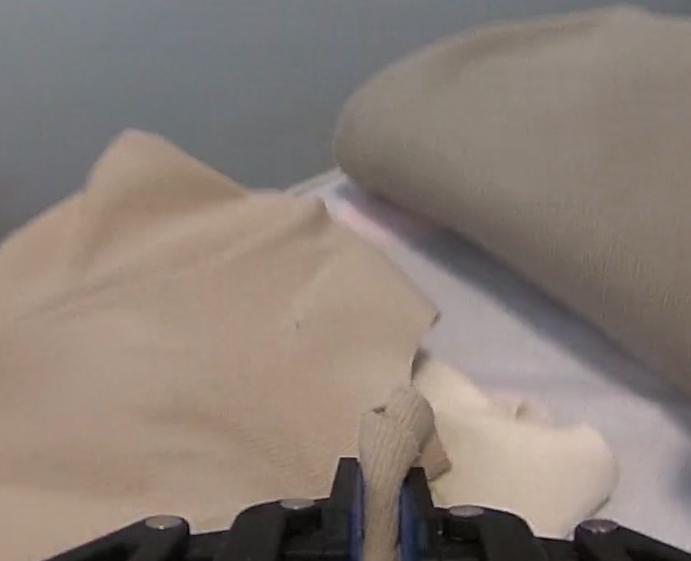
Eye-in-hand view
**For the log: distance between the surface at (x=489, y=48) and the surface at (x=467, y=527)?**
roughly 29.0 centimeters

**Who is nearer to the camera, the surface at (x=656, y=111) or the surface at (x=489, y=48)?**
the surface at (x=656, y=111)

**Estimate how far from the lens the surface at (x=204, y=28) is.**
roughly 101.6 centimeters

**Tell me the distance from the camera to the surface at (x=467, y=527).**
roughly 9.3 centimeters

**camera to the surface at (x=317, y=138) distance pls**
roughly 121.2 centimeters

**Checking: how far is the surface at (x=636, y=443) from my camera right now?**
roughly 18.9 centimeters

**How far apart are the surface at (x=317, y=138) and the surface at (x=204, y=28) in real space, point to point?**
roughly 32.2 centimeters

